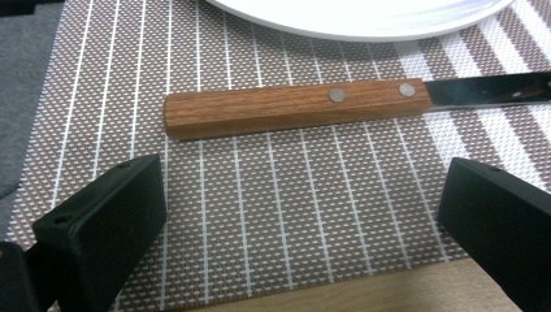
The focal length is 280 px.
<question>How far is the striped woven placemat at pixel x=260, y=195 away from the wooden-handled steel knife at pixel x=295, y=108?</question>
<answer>~1.3 inches.</answer>
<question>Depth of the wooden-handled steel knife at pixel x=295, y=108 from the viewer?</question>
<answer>~4.0 inches.</answer>
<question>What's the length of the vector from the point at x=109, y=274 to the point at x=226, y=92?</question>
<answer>~2.6 inches.</answer>
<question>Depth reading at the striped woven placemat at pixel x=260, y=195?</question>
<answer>~3.9 inches.</answer>
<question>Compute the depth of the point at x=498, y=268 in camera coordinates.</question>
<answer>~2.7 inches.</answer>
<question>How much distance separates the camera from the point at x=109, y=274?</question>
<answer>~2.4 inches.</answer>
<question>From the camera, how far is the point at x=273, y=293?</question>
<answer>~3.4 inches.</answer>
